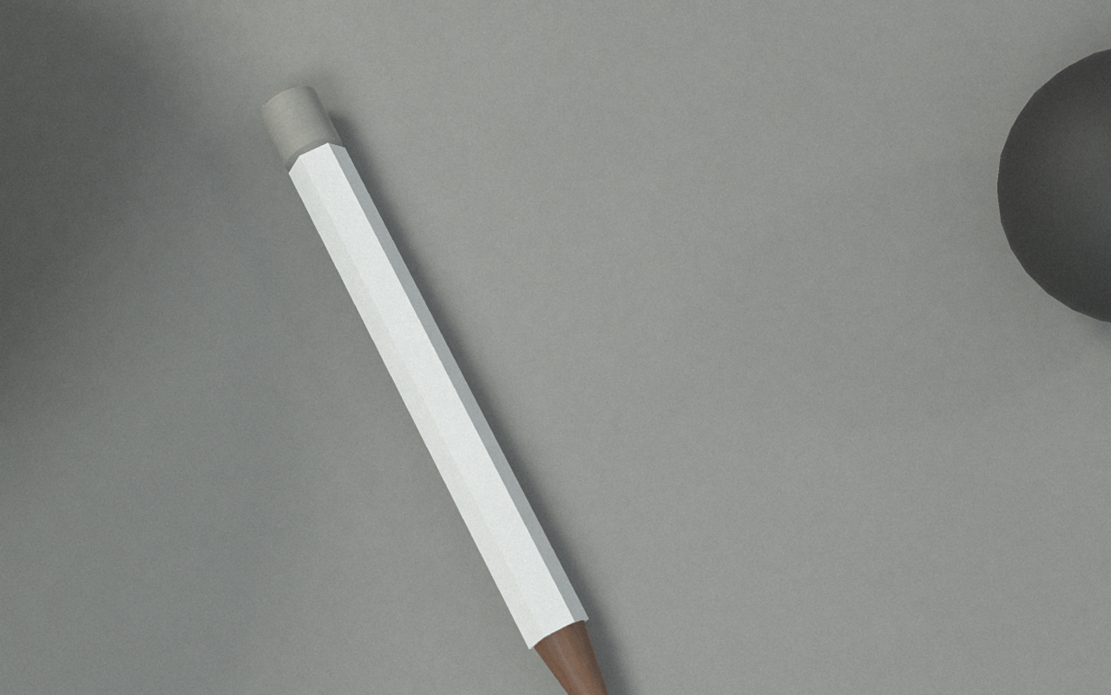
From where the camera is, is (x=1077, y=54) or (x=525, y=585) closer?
(x=525, y=585)

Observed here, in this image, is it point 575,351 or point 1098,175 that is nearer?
point 1098,175

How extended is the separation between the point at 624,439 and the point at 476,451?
0.025 metres

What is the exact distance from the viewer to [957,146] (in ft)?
1.036

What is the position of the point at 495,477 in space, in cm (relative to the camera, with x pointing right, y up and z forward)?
(-0.9, -2.0, 28.8)

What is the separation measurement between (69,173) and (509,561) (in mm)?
100

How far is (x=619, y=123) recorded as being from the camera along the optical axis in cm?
31.7

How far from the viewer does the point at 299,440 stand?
0.982 ft

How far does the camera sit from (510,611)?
0.938 ft

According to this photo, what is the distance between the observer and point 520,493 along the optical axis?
29.1 cm

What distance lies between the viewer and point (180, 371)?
0.993ft

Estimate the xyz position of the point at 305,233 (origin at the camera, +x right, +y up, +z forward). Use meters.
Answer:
(-0.041, 0.019, 0.310)

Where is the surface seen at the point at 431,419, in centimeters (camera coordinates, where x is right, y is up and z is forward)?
(-1.9, -1.1, 29.1)

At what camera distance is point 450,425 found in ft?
0.953

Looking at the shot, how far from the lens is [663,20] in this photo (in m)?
0.323

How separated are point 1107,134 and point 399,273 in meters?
0.109

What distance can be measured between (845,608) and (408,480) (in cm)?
7.1

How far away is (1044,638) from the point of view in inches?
11.43
